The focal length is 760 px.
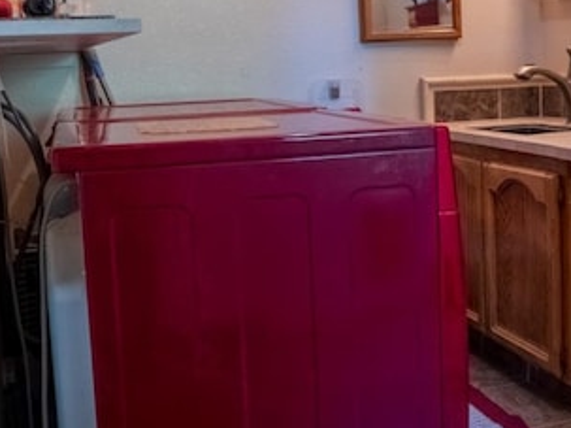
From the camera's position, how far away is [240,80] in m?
2.84

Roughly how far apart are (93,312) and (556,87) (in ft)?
8.19

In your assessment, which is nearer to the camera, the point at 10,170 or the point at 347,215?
the point at 347,215

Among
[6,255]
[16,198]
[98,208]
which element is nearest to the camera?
[98,208]

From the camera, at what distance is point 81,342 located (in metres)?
1.12

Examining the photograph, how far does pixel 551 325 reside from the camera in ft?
7.66

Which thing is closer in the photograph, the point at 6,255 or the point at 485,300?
the point at 6,255

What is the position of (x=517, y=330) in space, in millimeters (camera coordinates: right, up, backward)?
(781, -392, -2534)

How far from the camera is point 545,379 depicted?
8.21ft

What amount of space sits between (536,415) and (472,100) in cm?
129

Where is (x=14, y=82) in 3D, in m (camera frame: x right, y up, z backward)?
(-0.91, 0.45, -2.63)

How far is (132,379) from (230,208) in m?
0.27

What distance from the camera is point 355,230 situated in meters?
1.14

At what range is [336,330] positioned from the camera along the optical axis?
1.15 metres

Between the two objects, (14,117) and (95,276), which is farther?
(14,117)

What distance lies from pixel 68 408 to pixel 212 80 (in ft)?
6.05

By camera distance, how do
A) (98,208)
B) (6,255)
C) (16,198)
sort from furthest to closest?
(16,198) > (6,255) > (98,208)

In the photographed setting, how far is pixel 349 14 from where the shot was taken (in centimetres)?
291

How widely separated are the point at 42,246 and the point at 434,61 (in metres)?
2.20

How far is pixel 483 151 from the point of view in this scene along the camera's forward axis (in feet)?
8.56

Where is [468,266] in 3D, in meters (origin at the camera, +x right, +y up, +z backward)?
(0.67, -0.19, -2.75)

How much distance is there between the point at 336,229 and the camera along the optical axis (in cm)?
113

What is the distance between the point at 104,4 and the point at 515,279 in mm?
1697
